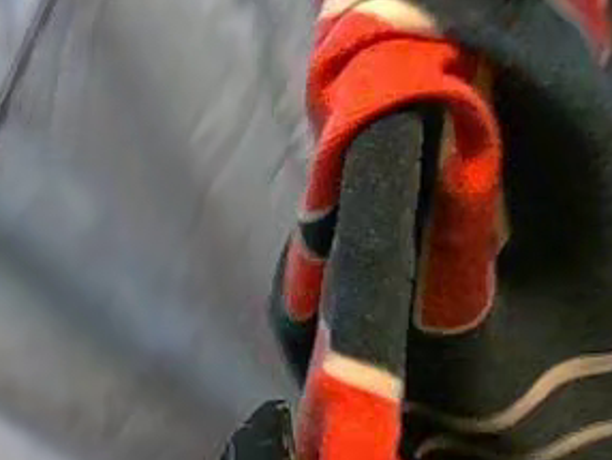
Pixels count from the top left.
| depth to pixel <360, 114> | 68 millimeters |
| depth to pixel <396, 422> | 65 millimeters |
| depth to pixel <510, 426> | 94 millimeters |
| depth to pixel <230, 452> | 81 millimeters |
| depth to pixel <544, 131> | 80 millimeters |
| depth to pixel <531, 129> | 80 millimeters |
